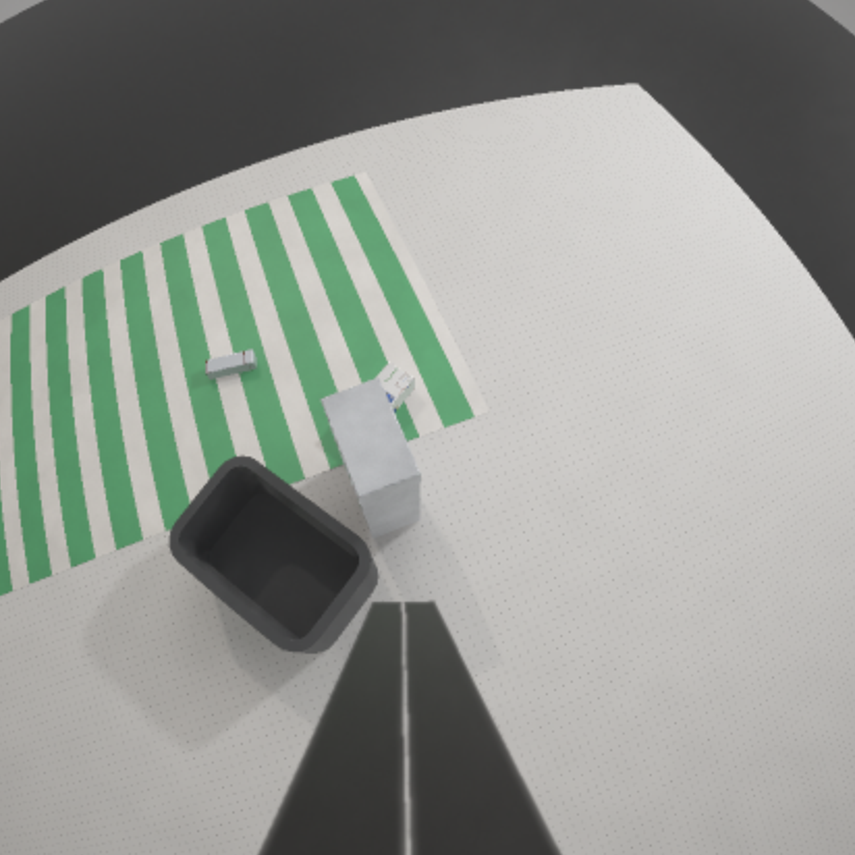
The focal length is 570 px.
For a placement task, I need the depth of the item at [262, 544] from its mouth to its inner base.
71 mm
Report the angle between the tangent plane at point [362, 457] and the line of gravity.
90 degrees
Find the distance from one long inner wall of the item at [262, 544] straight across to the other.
84 mm
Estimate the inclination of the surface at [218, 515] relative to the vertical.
0 degrees
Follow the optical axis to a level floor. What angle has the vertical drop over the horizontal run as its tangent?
67 degrees
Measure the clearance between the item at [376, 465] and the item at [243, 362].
135 mm
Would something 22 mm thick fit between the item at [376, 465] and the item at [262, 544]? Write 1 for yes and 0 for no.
0
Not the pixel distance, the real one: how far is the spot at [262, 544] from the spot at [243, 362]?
184 mm
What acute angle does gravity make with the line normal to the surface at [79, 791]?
0 degrees
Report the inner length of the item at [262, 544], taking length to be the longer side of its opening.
129 mm
